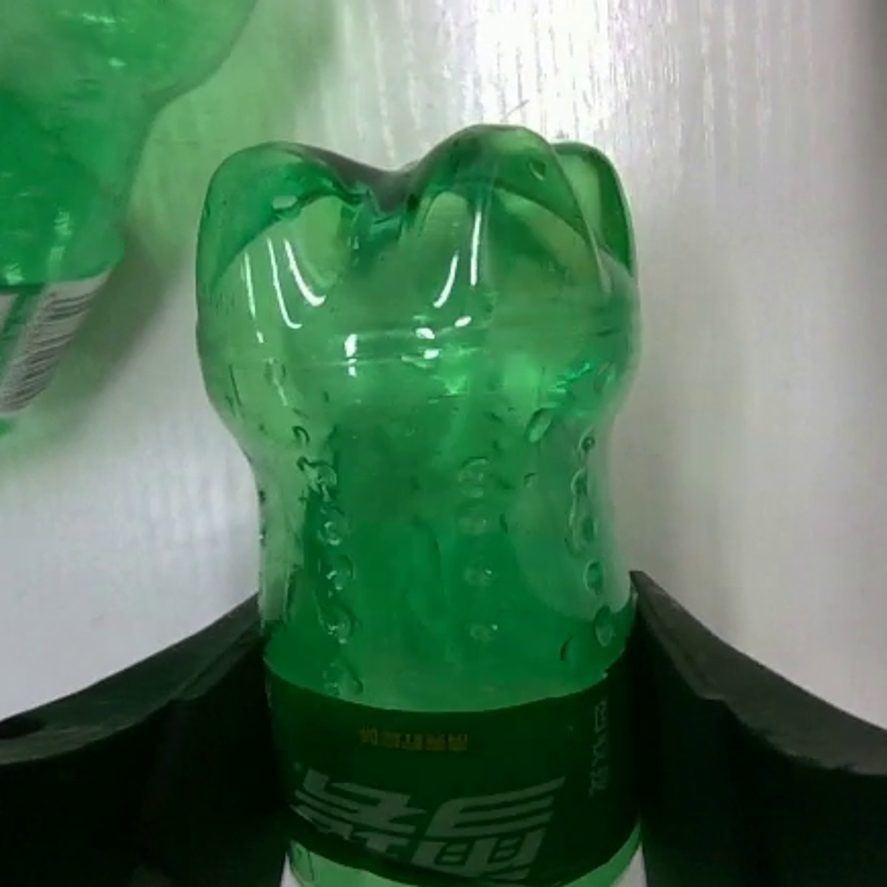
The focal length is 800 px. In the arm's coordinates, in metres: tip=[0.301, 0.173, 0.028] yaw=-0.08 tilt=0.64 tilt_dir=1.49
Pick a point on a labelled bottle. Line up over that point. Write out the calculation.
Labelled bottle: pixel (416, 331)
Going straight down, the gripper lands at: (470, 586)
Gap right in the picture ≈ -0.003 m
Gap up in the picture ≈ 0.049 m
Picture right, in the arm's axes = (cos(yaw), sin(yaw)) = (cos(-0.08), sin(-0.08)) = (0.997, -0.080)
Picture up, in the arm's axes = (-sin(yaw), cos(yaw)) = (0.080, 0.997)
Move = gap right * picture right + gap up * picture up = -0.003 * (0.997, -0.080) + 0.049 * (0.080, 0.997) = (0.001, 0.049) m
Goal = tip + move = (0.301, 0.173) + (0.001, 0.049) = (0.302, 0.222) m
Length of the move = sqrt(0.001^2 + 0.049^2) = 0.049 m
Lined up before the move (within 0.02 m)? 0.049 >= 0.02, so no
